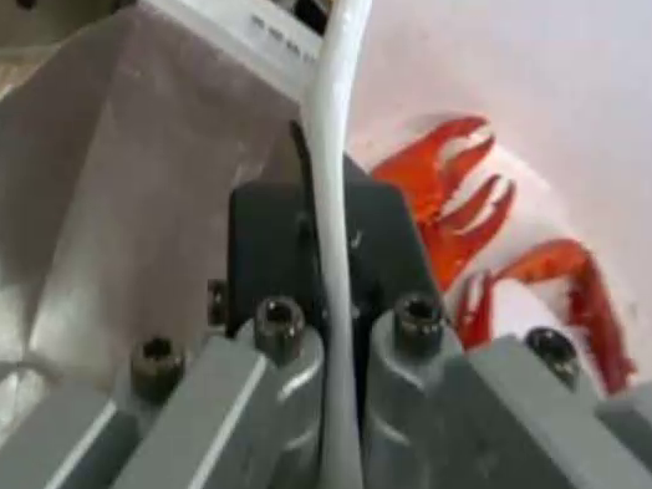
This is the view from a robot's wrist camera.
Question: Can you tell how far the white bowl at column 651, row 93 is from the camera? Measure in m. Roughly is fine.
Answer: Maybe 0.22 m.

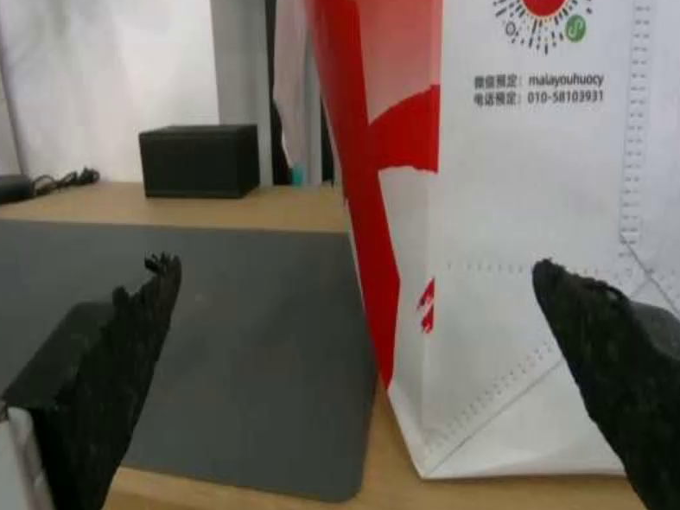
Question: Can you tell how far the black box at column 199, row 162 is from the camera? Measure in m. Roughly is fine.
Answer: Maybe 0.78 m.

